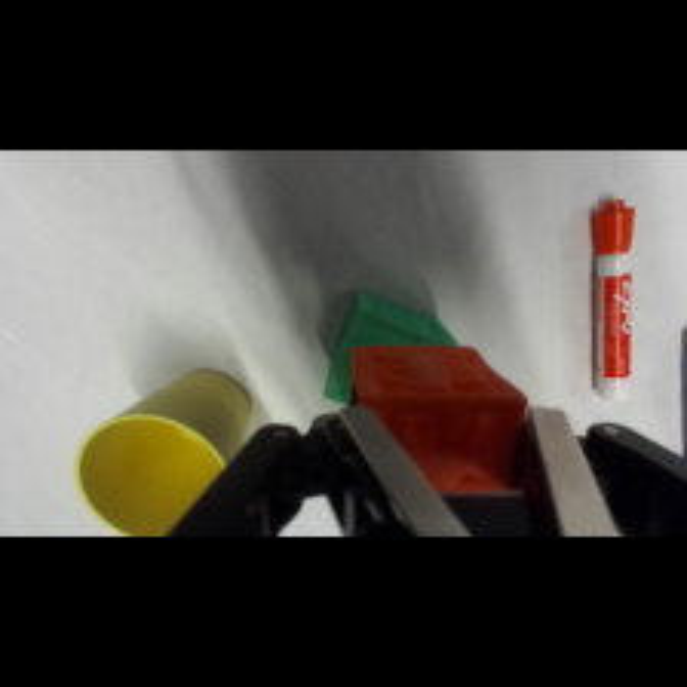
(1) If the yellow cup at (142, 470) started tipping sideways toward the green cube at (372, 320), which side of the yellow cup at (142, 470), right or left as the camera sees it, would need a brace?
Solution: right
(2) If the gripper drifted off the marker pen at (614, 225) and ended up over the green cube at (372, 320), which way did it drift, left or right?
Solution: left
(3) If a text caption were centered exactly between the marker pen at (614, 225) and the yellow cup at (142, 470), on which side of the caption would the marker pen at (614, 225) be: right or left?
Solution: right
